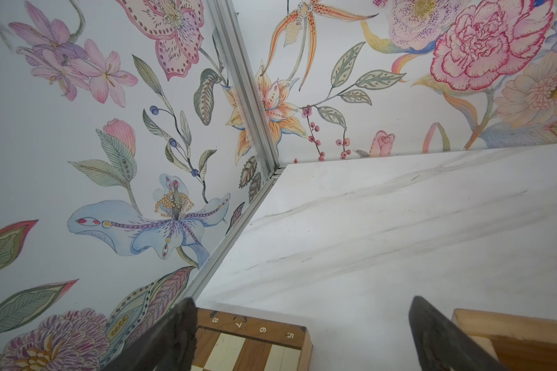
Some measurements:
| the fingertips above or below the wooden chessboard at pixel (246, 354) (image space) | Above |
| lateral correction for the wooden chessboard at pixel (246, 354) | Left: 1.8 inches |
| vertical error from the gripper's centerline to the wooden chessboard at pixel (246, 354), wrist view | Down: 3.9 inches |
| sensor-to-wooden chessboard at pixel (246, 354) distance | 6.7 inches |
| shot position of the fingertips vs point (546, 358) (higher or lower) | Higher |
